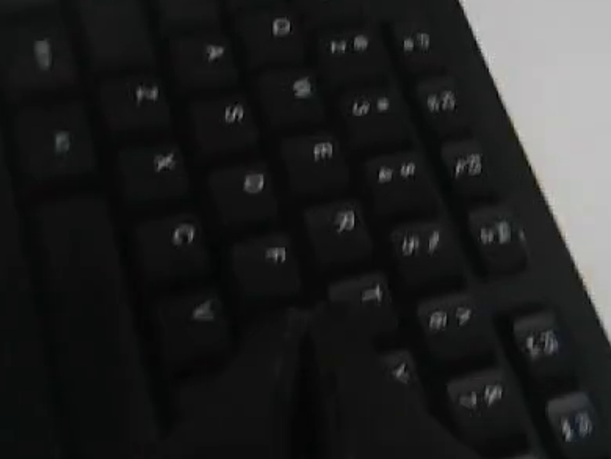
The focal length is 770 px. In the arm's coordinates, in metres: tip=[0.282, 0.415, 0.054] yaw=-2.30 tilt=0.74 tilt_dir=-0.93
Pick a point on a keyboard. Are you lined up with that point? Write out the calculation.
Keyboard: pixel (198, 126)
Going straight down, the gripper lands at: (244, 425)
Gap right in the image ≈ -0.016 m
Gap up in the image ≈ 0.066 m
Image right, in the arm's axes = (cos(yaw), sin(yaw)) = (cos(-2.30), sin(-2.30)) = (-0.666, -0.746)
Image up, in the arm's axes = (-sin(yaw), cos(yaw)) = (0.746, -0.666)
Move = gap right × image right + gap up × image up = -0.016 × (-0.666, -0.746) + 0.066 × (0.746, -0.666) = (0.060, -0.032) m
New position = tip + move = (0.282, 0.415) + (0.060, -0.032) = (0.342, 0.383) m
Distance to move = √(0.060² + (-0.032)²) = 0.068 m
Lined up (within 0.02 m)? 0.068 ≥ 0.02, so no
